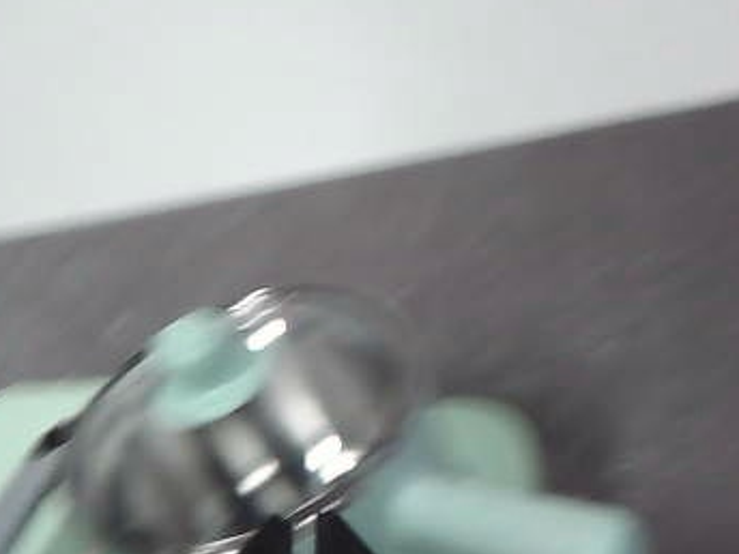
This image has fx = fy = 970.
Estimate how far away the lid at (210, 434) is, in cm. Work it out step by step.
Actual size ≈ 15.2 cm
Opposite edges: (74, 494), (411, 347)
Size in the image = √((411 − 74)² + (494 − 347)²) = 368 px
Distance from the camera = focal length × actual size / size in the image = 970 × 15.2 / 368 = 40.1 cm
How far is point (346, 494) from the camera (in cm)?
34.5
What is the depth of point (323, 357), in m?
0.396
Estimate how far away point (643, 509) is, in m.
0.462
